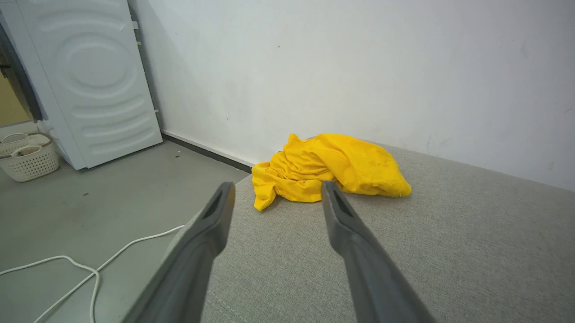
[INFO] the garment at <329, 170>–the white panel at <89, 80> distance: 138.3 cm
[INFO] depth of the garment at <329, 170>: 33.8 cm
[INFO] the spot at <181, 117>–the spot at <398, 87> distance: 122.9 cm
[INFO] depth to the spot at <313, 154>: 34.4 cm
[INFO] line length the spot at <297, 72> to the spot at <313, 154>: 53.5 cm
[INFO] measured depth of the white panel at <89, 80>: 107.5 cm
